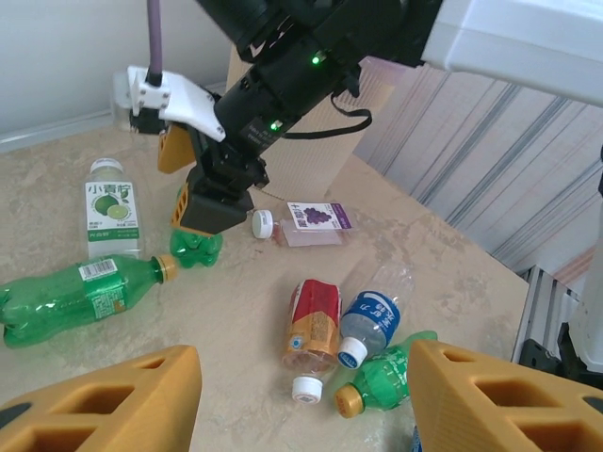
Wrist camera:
(1) On the horizontal interval spanning the centers of the white bracket at x=174, y=94 and the thin black strap at x=353, y=113, which end, left or right, is the white bracket at x=174, y=94 at?
A. left
B. right
Solution: A.
(2) To push the white bracket at x=174, y=94 toward the thin black strap at x=353, y=113, should I put my hand on the right or left side of the white bracket at x=174, y=94, as seen from the camera?
A. right
B. left
Solution: B.
